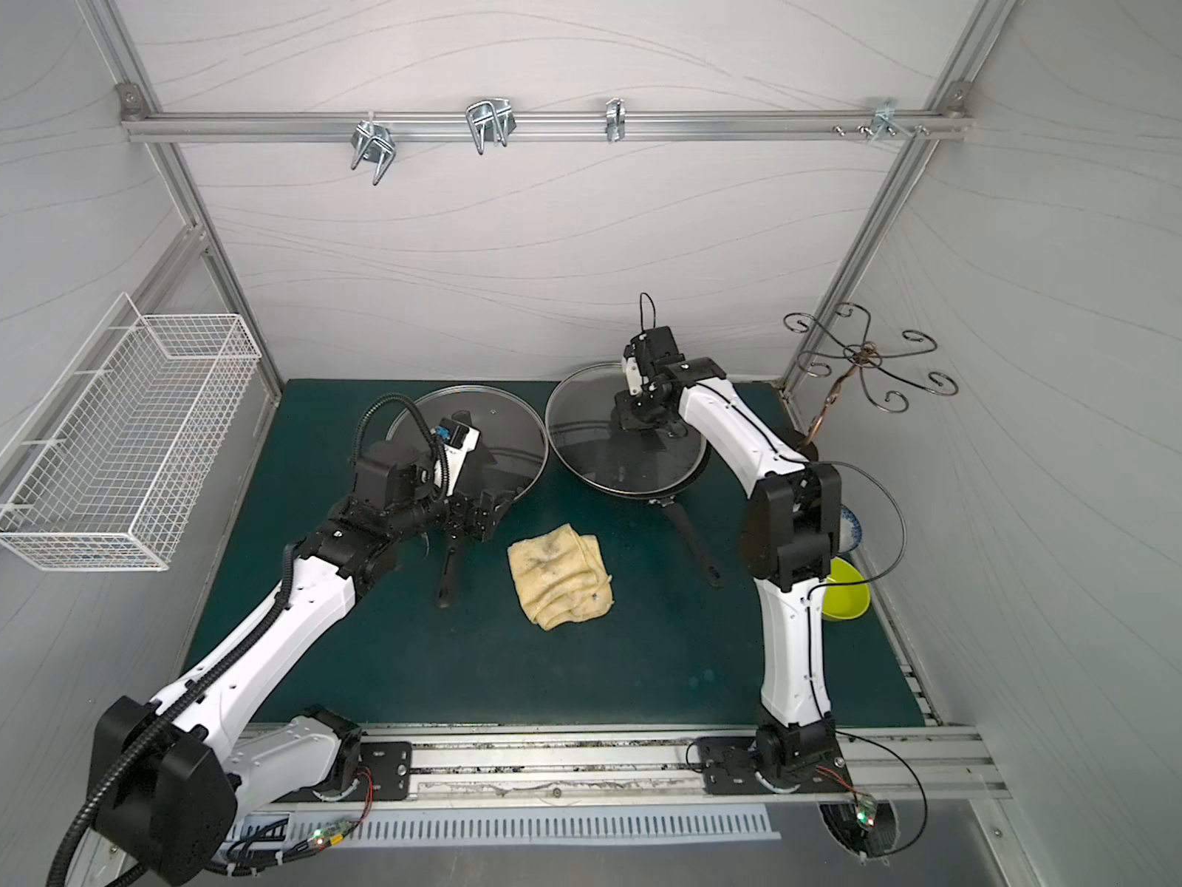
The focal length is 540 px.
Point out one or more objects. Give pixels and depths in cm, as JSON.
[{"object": "yellow cleaning cloth", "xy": [561, 576], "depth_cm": 92.2}, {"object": "black base copper hook stand", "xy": [855, 352], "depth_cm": 84.5}]
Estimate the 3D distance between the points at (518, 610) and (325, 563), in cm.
43.6
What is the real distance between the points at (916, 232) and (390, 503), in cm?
95.5
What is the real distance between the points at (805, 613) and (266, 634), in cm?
56.8
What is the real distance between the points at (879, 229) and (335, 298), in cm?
101.3
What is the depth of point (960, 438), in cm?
80.6
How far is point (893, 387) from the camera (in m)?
0.782
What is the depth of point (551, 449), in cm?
100.3
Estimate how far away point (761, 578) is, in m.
0.609
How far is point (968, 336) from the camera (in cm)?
78.4
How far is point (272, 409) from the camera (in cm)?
124.3
